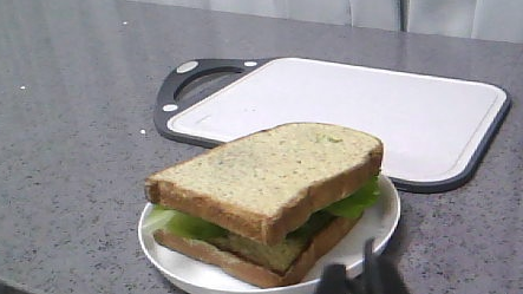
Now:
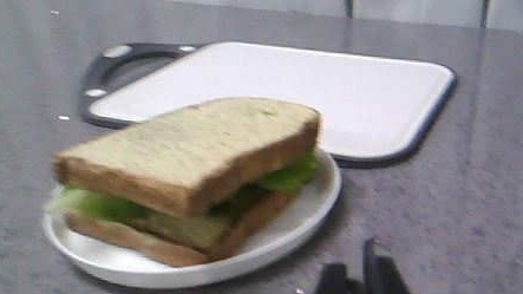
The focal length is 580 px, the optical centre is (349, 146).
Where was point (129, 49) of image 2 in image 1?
[197, 64]
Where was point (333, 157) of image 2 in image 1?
[393, 182]
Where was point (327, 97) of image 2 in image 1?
[384, 118]
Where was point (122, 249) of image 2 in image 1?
[205, 265]
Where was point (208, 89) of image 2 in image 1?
[272, 106]
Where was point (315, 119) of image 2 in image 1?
[378, 149]
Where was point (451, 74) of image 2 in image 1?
[505, 96]
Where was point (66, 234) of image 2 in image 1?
[156, 248]
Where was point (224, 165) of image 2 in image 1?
[298, 195]
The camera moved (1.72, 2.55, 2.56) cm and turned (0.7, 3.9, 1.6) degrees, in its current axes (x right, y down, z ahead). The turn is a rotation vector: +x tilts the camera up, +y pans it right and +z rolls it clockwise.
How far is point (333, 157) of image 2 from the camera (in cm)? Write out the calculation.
Same point in image 1: (393, 182)
Lens distortion: small
With the camera's turn undone = (393, 182) rotated by (-0.7, -3.9, -1.6) degrees = (355, 188)
Disparity in y = 188 - 157 = 31 px
Pixels from centre = 188 - 146 = 42 px
Depth = (focal length × move down - pixels from centre × move ahead) / disparity = (580 × 2.55 - 42 × 2.56) / 31 = (1479 - 107.52) / 31 = 1371.48 / 31 = 44.2 cm
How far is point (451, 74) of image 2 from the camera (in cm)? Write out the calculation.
Same point in image 1: (505, 96)
Lens distortion: small
With the camera's turn undone = (505, 96) rotated by (-0.7, -3.9, -1.6) degrees = (462, 100)
Disparity in y = 100 - 74 = 26 px
Pixels from centre = 100 - 146 = -46 px
Depth = (focal length × move down - pixels from centre × move ahead) / disparity = (580 × 2.55 - (-46) × 2.56) / 26 = (1479 - (-117.76)) / 26 = 1596.76 / 26 = 61.4 cm
